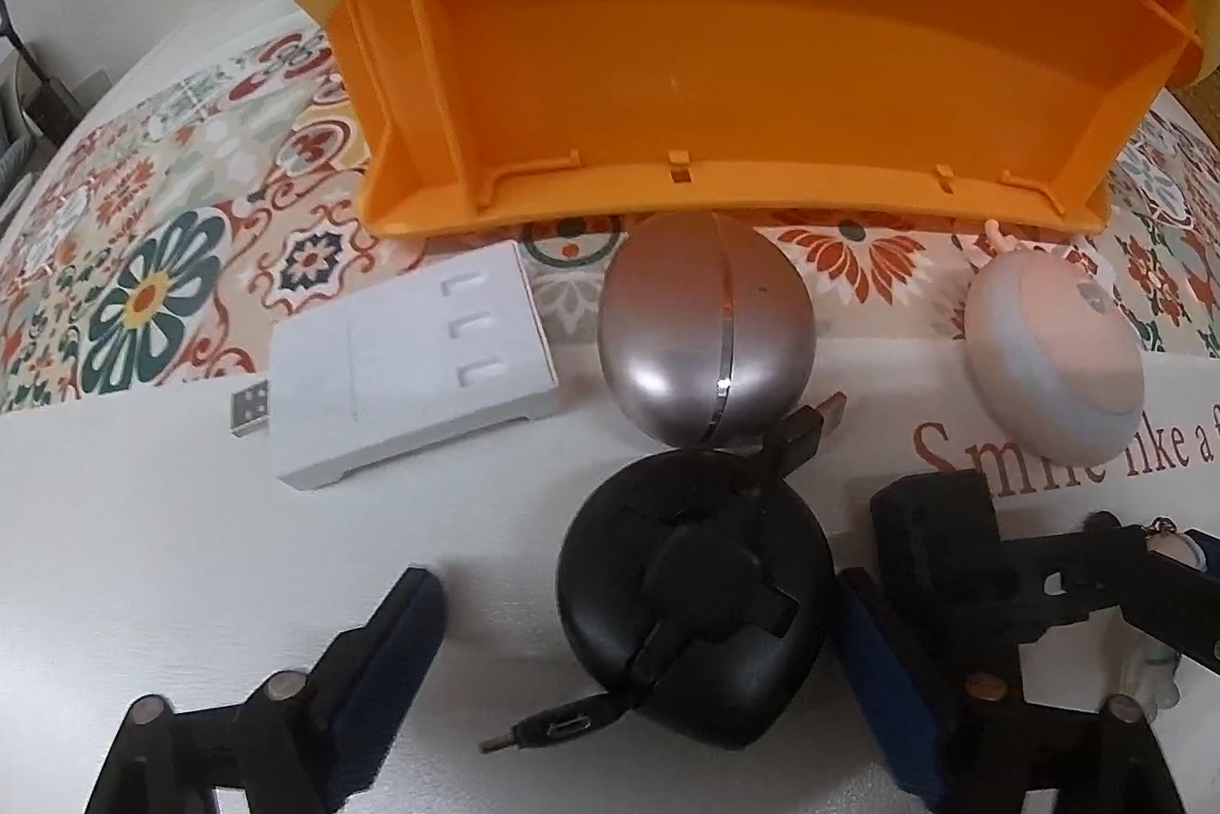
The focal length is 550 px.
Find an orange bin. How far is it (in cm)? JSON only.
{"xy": [731, 27], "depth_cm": 10.9}
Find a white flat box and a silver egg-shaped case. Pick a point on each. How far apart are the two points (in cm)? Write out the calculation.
White flat box: at (414, 371), depth ~ 12.4 cm
Silver egg-shaped case: at (704, 340), depth ~ 11.4 cm
Difference in the image plane ~ 6.8 cm
Depth difference = 12.4 - 11.4 = 1.0 cm
Straight-line distance = sqrt(difference in the image plane**2 + depth difference**2) = sqrt(6.8**2 + 1.0**2) = 6.9 cm
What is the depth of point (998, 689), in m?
0.065
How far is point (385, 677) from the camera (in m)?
0.082
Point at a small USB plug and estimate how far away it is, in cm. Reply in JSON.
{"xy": [250, 411], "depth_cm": 12.0}
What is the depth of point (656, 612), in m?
0.095
